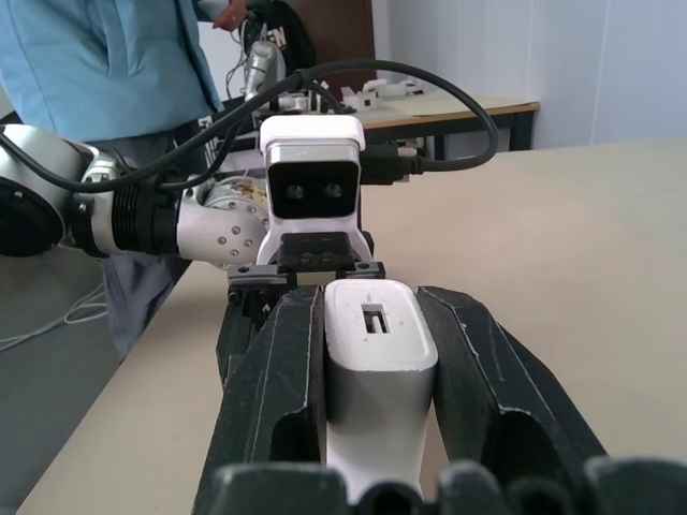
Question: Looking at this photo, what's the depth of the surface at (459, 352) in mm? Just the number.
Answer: 70

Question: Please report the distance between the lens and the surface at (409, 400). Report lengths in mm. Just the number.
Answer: 79

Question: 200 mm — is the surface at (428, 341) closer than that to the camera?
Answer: yes

